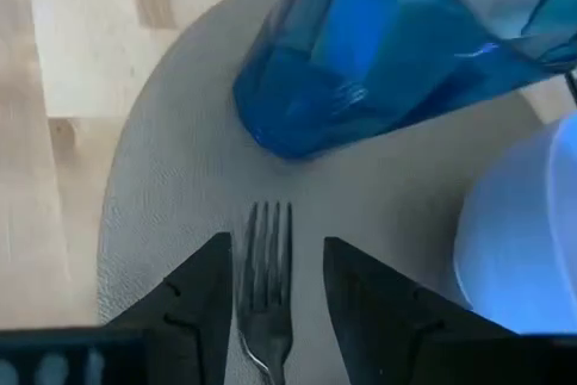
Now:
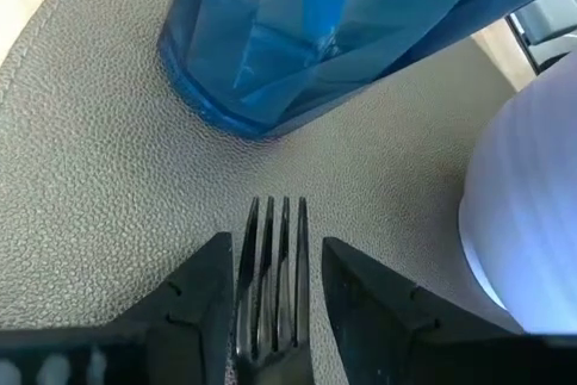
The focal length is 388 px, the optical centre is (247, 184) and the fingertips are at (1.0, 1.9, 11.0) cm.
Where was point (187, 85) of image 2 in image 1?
[250, 116]
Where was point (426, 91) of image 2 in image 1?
[451, 132]
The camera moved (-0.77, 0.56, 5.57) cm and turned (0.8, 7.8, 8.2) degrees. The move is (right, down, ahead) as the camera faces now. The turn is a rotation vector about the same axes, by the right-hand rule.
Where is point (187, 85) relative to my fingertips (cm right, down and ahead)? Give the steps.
Same point in image 1: (250, 116)
Lens distortion: small
Without the rotation = (250, 116) rotated by (-0.8, -7.8, -8.2) degrees = (188, 125)
Disparity in y = 125 - 85 = 40 px
Pixels from centre = 125 - 184 = -59 px
Depth = (focal length × move down - pixels from centre × move ahead) / disparity = (388 × 0.56 - (-59) × 5.57) / 40 = (217.28 - (-328.63)) / 40 = 545.91 / 40 = 13.6 cm
Right of the camera = (x - centre x) × depth / focal length = (187 - 247) × 13.6 / 388 = -2.1 cm
Down from the camera = (y - centre y) × depth / focal length = (85 - 184) × 13.6 / 388 = -3.5 cm
Offset = (right, down, depth) - fingertips = (-2.1, -3.5, 13.6) - (1.0, 1.9, 11.0) = (-3.1, -5.4, 2.6) cm
Between the fingers? no
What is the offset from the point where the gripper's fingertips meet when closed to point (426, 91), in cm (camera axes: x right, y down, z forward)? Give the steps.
Same point in image 1: (451, 132)
Lens distortion: small
Without the rotation = (451, 132) rotated by (-0.8, -7.8, -8.2) degrees = (379, 117)
Disparity in x = 379 - 426 = -47 px
Pixels from centre = 379 - 247 = 132 px
Depth = (focal length × move right - pixels from centre × move ahead) / disparity = (388 × (-0.77) - 132 × 5.57) / (-47) = (-298.76 - 735.24) / (-47) = -1034 / (-47) = 22.0 cm
Right of the camera = (x - centre x) × depth / focal length = (426 - 247) × 22.0 / 388 = 10.1 cm
Down from the camera = (y - centre y) × depth / focal length = (91 - 184) × 22.0 / 388 = -5.3 cm
Offset = (right, down, depth) - fingertips = (10.1, -5.3, 22.0) - (1.0, 1.9, 11.0) = (9.1, -7.2, 11.0) cm
Between the fingers? no
